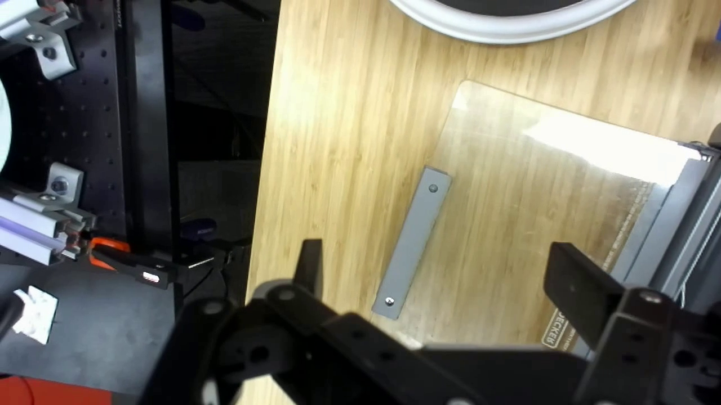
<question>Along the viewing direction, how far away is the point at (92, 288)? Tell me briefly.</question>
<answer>The camera is 44.0 centimetres from the point at (92, 288).</answer>
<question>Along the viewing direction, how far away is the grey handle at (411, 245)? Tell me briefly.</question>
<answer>Estimated at 33.2 centimetres.</answer>
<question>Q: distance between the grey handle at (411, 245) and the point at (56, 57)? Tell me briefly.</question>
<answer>That's roughly 38.4 centimetres.</answer>
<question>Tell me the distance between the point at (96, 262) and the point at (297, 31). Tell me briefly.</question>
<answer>Around 30.3 centimetres.</answer>
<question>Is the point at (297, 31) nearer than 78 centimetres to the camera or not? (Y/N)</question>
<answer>Y</answer>
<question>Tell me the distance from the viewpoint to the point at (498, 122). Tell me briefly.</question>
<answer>Close to 36.5 centimetres.</answer>
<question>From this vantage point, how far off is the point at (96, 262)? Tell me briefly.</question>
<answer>Approximately 41.3 centimetres.</answer>
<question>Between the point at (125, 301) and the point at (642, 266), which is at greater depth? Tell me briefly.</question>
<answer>It would be the point at (125, 301).</answer>
